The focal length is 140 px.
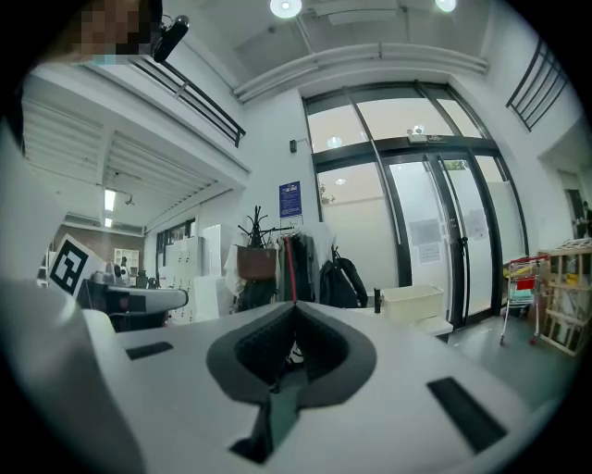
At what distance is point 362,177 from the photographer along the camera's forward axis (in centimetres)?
176.9

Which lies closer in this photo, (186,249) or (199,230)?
(186,249)

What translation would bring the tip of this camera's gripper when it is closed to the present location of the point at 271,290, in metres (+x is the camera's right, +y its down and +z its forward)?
(-0.198, 0.432, 1.053)

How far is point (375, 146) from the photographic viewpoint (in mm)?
1612

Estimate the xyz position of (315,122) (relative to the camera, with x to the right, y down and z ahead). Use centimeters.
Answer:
(38.3, -205.7, 214.2)

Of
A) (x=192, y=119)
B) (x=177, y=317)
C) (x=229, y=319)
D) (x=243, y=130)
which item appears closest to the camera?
(x=229, y=319)

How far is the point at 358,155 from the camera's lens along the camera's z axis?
1.727m

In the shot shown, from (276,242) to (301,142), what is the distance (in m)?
1.491

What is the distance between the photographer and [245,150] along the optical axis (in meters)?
2.218

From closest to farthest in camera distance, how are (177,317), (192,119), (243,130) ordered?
(192,119)
(177,317)
(243,130)

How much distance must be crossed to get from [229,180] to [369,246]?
2109 mm

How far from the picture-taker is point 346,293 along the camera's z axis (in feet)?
3.427

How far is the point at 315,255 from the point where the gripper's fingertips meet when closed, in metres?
1.127

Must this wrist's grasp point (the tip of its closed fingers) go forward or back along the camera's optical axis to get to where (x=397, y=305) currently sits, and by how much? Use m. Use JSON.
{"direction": "forward", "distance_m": 0.495}

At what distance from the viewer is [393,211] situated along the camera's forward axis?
1460 mm

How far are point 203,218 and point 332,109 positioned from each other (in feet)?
10.625

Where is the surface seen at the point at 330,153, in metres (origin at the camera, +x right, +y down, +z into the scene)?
(0.527, -1.205, 1.858)

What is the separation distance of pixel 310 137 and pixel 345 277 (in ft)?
7.343

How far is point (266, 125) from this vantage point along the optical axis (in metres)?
2.133

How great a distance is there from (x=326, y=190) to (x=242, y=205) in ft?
4.135

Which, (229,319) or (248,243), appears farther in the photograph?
(248,243)

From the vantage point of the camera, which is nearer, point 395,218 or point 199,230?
point 395,218

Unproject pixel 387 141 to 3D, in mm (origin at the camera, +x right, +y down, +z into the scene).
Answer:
(1316, -1337, 1557)

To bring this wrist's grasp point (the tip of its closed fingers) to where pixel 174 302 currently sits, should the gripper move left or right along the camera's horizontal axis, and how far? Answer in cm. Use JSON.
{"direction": "left", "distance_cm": 15.3}

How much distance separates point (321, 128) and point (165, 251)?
5.375 meters

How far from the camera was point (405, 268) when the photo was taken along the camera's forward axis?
1.367 meters

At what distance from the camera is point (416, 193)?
4.675 ft
